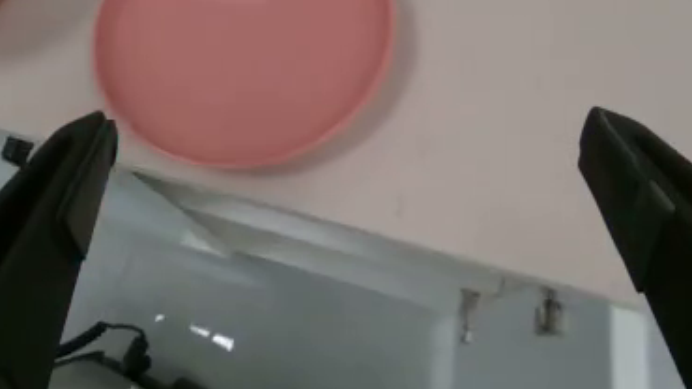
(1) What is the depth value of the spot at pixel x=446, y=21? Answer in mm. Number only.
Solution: 353
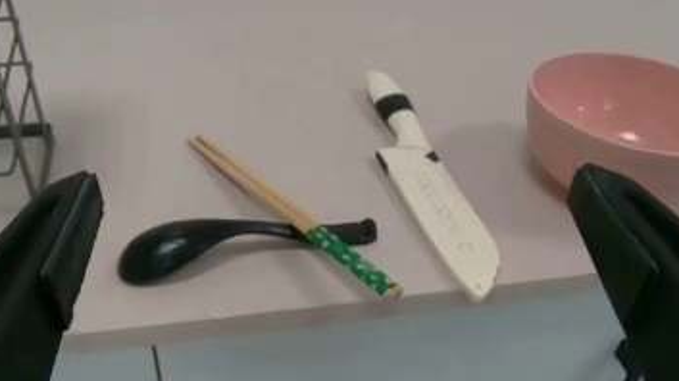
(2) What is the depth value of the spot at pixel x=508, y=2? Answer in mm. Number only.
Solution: 815
